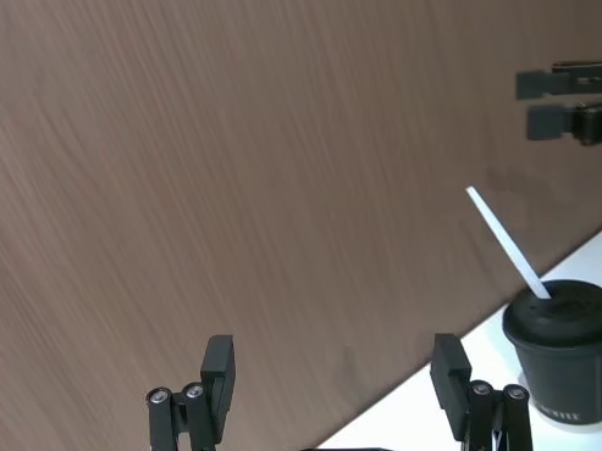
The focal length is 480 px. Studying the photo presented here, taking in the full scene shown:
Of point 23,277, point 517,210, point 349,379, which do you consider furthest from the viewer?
point 517,210

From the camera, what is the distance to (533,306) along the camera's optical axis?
369 mm

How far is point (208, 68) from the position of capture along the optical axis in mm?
371

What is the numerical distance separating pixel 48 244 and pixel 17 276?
2.8 centimetres

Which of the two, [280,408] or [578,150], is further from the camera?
[578,150]

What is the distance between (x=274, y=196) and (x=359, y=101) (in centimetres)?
12.0

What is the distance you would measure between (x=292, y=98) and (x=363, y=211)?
12.4 centimetres

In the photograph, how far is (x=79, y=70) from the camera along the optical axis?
329 millimetres

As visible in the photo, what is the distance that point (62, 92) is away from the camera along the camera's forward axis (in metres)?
0.325

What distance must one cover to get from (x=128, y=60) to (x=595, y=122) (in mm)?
294

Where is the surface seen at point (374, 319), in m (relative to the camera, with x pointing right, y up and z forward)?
(0.074, -0.095, 0.478)

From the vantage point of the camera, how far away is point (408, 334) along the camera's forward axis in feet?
1.654

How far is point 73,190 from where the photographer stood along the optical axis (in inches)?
13.15

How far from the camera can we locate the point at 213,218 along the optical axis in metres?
0.385

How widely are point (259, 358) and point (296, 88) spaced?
0.234m

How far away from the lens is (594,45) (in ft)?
1.992

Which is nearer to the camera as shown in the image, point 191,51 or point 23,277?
point 23,277

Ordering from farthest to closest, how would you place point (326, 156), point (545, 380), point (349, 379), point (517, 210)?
point (517, 210), point (349, 379), point (326, 156), point (545, 380)

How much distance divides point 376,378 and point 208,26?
0.362 m

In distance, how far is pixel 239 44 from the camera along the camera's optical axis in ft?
1.248

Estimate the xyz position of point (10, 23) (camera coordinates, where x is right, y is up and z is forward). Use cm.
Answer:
(-18.0, 12.5, 30.8)

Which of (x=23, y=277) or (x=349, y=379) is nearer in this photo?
(x=23, y=277)

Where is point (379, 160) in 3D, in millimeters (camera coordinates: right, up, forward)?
(75, 62, 459)
